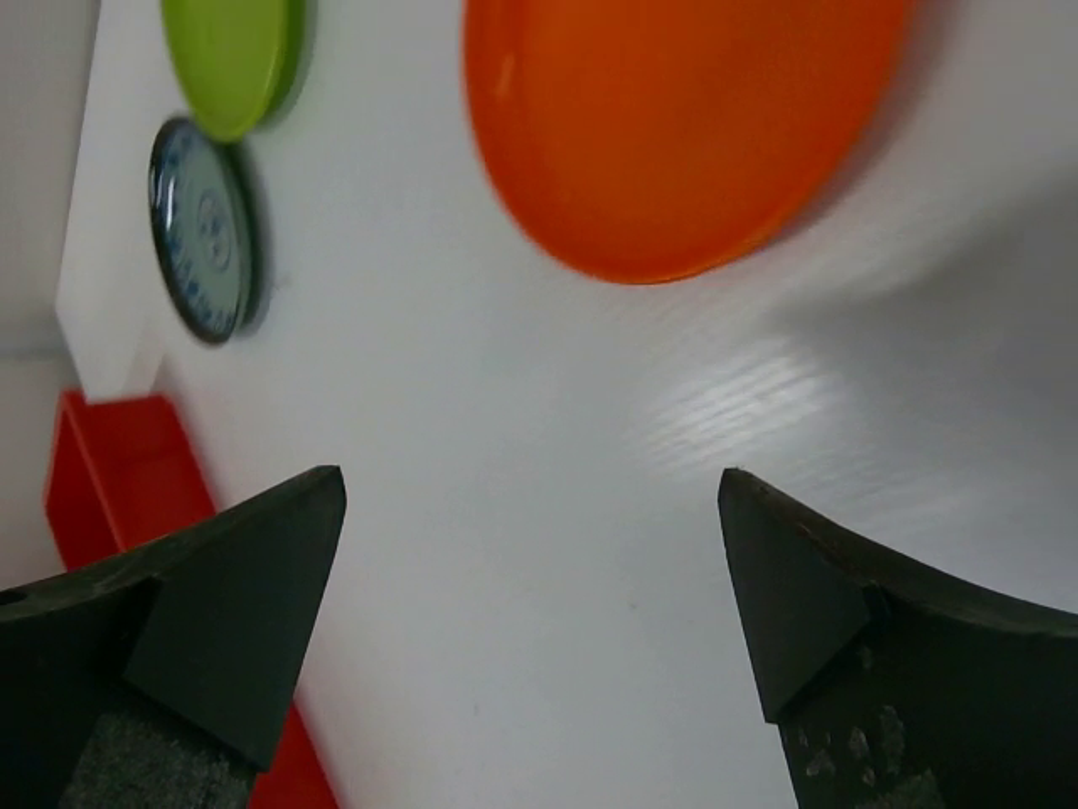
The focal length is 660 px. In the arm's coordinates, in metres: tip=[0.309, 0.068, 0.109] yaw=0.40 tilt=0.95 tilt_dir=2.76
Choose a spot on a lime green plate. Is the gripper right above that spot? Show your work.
Lime green plate: pixel (233, 49)
Going straight down, the gripper lands at: (738, 408)
Offset right in the image ≈ -0.320 m
Offset up in the image ≈ 0.153 m
Image right, in the arm's axes = (cos(yaw), sin(yaw)) = (cos(0.40), sin(0.40)) = (0.921, 0.389)
Image up, in the arm's axes = (-sin(yaw), cos(yaw)) = (-0.389, 0.921)
Move = offset right × image right + offset up × image up = -0.320 × (0.921, 0.389) + 0.153 × (-0.389, 0.921) = (-0.354, 0.016) m
Goal = tip + move = (0.309, 0.068) + (-0.354, 0.016) = (-0.045, 0.084) m
Length of the move = √((-0.354)² + 0.016²) = 0.354 m
Lined up (within 0.02 m)? 0.354 ≥ 0.02, so no
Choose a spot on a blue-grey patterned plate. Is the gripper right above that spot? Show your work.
Blue-grey patterned plate: pixel (199, 211)
Going straight down, the gripper lands at: (738, 408)
Offset right in the image ≈ -0.409 m
Offset up in the image ≈ 0.064 m
Image right, in the arm's axes = (cos(yaw), sin(yaw)) = (cos(0.40), sin(0.40)) = (0.921, 0.389)
Image up, in the arm's axes = (-sin(yaw), cos(yaw)) = (-0.389, 0.921)
Move = offset right × image right + offset up × image up = -0.409 × (0.921, 0.389) + 0.064 × (-0.389, 0.921) = (-0.402, -0.100) m
Goal = tip + move = (0.309, 0.068) + (-0.402, -0.100) = (-0.093, -0.032) m
Length of the move = √((-0.402)² + (-0.100)²) = 0.414 m
Lined up (within 0.02 m)? 0.414 ≥ 0.02, so no
